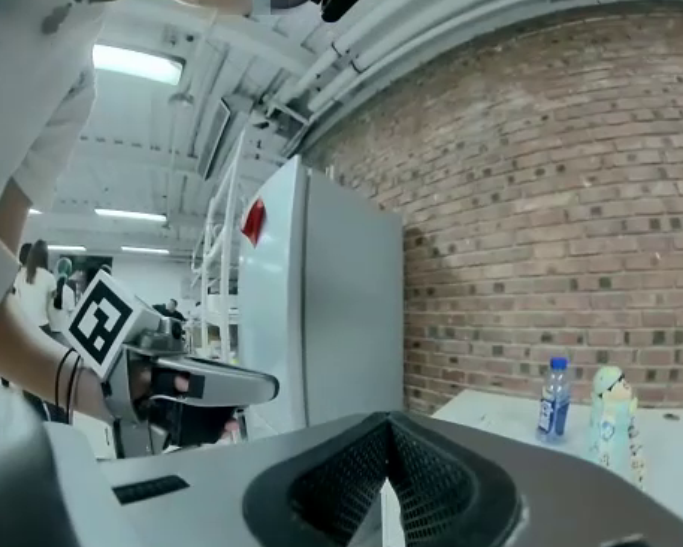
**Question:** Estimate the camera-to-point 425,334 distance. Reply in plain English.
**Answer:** Point 425,334 sits about 91.4 cm away.

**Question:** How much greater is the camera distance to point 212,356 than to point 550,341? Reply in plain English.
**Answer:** 127.4 cm more distance.

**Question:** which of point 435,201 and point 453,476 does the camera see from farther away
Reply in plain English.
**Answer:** Point 435,201 is the more distant one.

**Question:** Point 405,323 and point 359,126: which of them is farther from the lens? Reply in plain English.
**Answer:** Point 359,126 is deeper.

